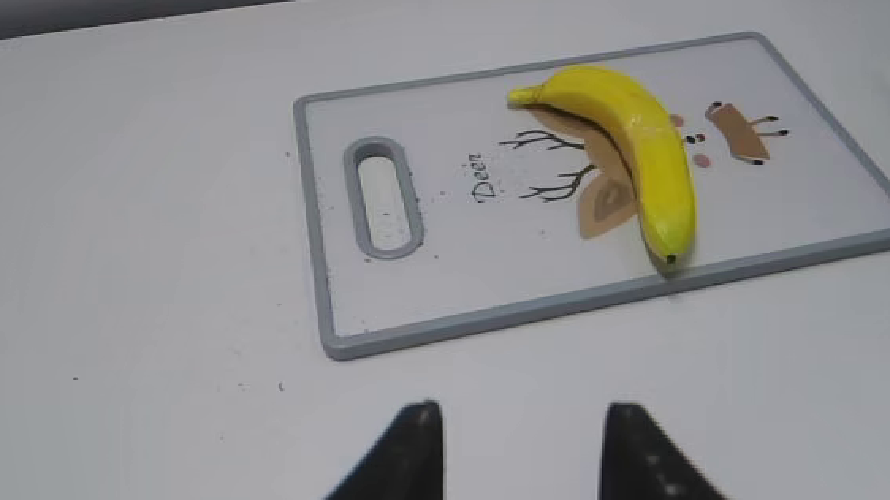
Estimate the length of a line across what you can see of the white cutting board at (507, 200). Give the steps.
Actual size ~ 35.1 cm
Edges: (311, 229), (859, 150)
Size in the image = sqrt((859 - 311)**2 + (229 - 150)**2) = 554 px
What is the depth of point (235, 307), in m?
0.424
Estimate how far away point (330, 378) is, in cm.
39.6
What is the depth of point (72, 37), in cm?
58.6
